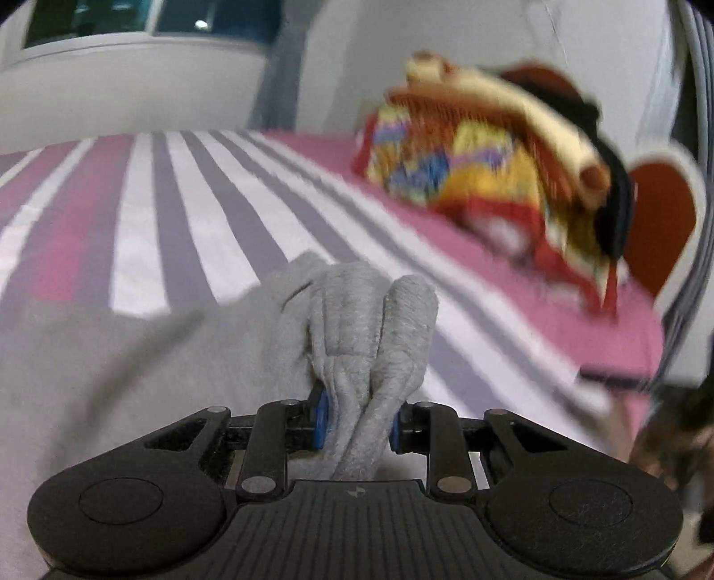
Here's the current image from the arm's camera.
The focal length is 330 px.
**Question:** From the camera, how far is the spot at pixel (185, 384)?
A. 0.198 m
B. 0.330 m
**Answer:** A. 0.198 m

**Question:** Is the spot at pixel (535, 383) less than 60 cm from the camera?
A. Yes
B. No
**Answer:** A. Yes

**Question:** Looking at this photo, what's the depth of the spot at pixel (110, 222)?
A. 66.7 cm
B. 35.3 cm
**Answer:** B. 35.3 cm

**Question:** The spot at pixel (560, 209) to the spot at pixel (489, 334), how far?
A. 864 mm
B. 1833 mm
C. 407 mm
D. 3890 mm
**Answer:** C. 407 mm

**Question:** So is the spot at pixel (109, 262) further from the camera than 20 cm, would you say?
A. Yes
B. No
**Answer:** A. Yes

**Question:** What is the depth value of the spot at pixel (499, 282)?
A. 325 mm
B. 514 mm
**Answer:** B. 514 mm

